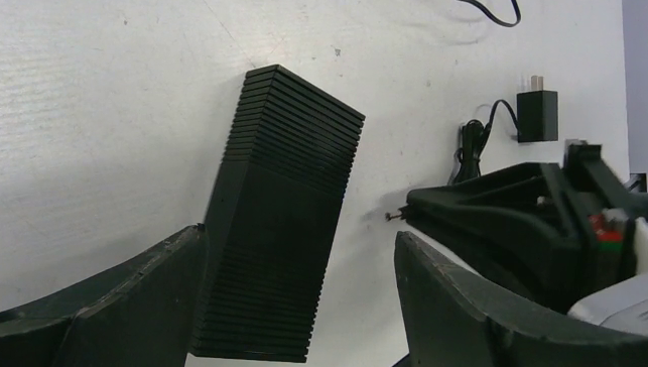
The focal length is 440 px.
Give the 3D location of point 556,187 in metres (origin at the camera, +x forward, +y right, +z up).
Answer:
(0.212, 0.113, -0.002)

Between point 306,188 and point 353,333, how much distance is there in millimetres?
119

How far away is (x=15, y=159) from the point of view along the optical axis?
0.537 ft

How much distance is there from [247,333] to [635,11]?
28.94 inches

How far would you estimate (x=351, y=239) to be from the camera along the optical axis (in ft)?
0.93

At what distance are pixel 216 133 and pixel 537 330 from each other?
0.18m

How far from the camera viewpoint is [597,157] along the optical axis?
0.736 ft

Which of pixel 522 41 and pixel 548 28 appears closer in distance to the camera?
pixel 522 41

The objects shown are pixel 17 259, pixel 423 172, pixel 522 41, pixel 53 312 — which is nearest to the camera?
pixel 53 312

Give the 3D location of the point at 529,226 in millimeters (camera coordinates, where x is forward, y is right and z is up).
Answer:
(192, 90, -19)

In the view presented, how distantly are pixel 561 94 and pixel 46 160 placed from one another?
0.51 metres

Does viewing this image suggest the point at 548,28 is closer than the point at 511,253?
No

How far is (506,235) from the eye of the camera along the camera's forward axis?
0.692 feet

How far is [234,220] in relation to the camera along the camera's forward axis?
0.645 feet

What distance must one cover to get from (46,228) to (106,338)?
116 millimetres

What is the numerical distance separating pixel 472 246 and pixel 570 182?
5.9 centimetres

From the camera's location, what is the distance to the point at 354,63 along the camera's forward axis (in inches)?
11.07

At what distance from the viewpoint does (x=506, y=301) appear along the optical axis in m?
0.09

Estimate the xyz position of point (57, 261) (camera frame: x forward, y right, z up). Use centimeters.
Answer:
(17.4, -10.9, -3.2)

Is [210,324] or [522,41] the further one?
[522,41]

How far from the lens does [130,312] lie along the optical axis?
0.09 m

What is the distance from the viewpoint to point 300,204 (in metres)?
0.22

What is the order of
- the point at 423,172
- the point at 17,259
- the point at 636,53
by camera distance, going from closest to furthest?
the point at 17,259 < the point at 423,172 < the point at 636,53
